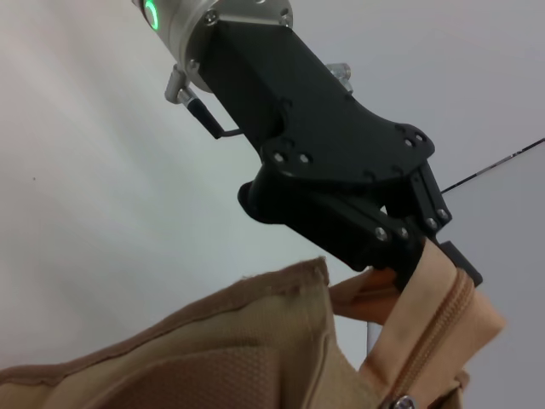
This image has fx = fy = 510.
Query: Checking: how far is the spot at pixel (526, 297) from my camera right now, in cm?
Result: Approx. 51 cm.
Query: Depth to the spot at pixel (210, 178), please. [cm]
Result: Approx. 52 cm.
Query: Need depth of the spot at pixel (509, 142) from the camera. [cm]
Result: Approx. 64 cm.
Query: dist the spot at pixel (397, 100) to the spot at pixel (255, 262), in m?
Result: Approx. 0.28 m.
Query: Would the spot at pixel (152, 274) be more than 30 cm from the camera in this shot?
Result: Yes.
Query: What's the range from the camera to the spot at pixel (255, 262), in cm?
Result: Approx. 52 cm.
